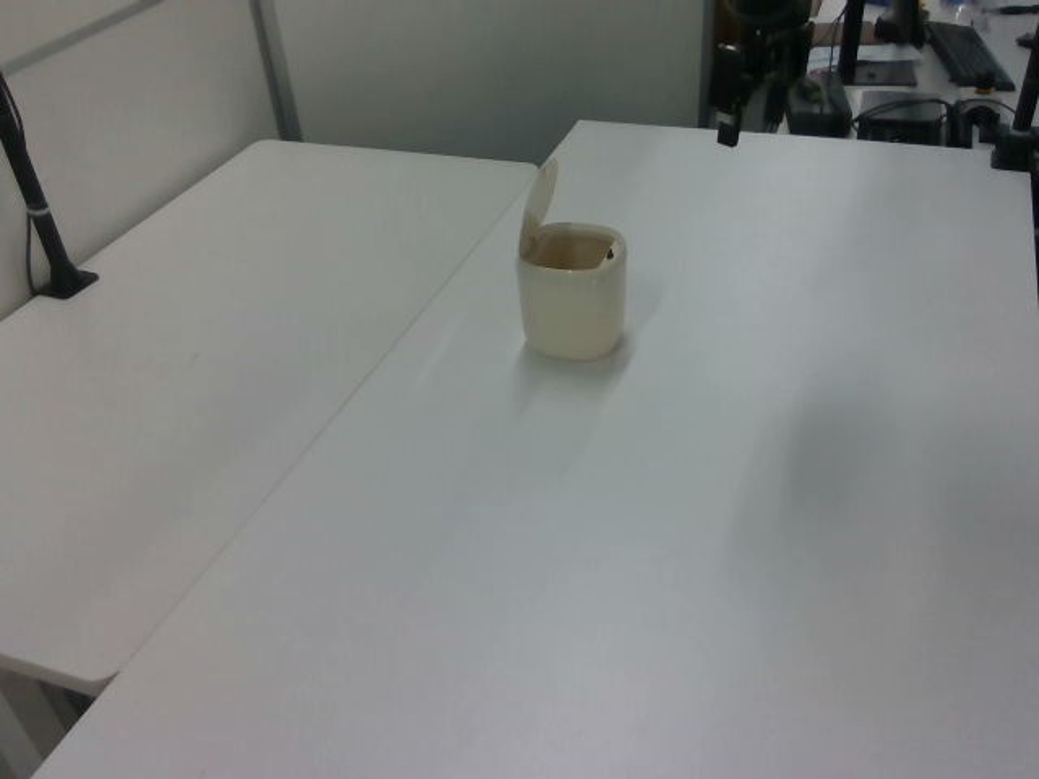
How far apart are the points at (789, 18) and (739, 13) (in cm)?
4.9
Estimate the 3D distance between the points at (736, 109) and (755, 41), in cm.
6.6
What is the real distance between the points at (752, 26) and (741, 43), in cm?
2.0
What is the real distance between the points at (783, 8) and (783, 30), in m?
0.020
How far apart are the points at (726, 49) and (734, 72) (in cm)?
2.3
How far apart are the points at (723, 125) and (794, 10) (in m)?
0.125
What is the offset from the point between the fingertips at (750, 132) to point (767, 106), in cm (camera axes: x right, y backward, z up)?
2.2, -1.9, 3.3
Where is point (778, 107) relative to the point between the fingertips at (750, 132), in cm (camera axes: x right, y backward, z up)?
3.2, -1.0, 2.9
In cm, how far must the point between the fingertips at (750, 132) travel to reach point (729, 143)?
4.7
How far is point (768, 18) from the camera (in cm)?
94.0
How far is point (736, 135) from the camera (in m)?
1.006
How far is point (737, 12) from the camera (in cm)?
96.0
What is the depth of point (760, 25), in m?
0.946
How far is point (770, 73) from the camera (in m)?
1.001
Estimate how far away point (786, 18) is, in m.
0.939
